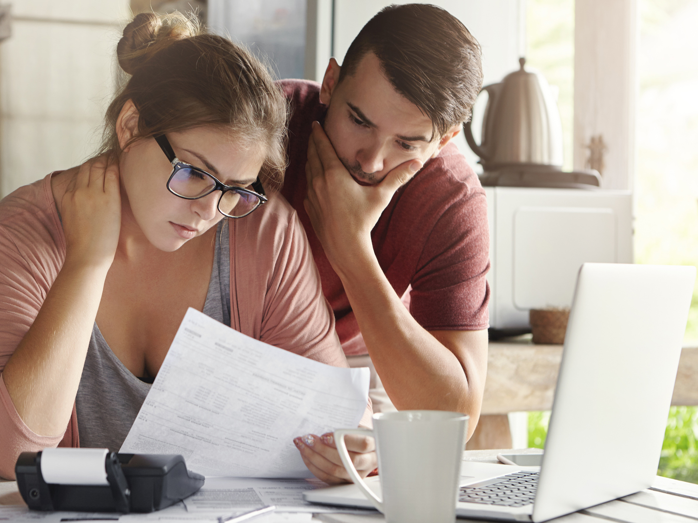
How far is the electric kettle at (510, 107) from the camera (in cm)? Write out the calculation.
Edges: (521, 57), (520, 164)
Physical size ≈ 27.6 cm
Size in pixels = √((521 - 520)² + (164 - 57)²) = 107 px
Focal length ≈ 810 px
Distance from the camera = focal length · physical size / size in pixels = 810 · 27.6 / 107 = 208.9 cm
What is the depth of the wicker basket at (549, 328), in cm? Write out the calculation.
Edges: (529, 321), (568, 321)
Physical size ≈ 9.5 cm
Size in pixels = 568 - 529 = 39 px
Distance from the camera = focal length · physical size / size in pixels = 810 · 9.5 / 39 = 197.3 cm
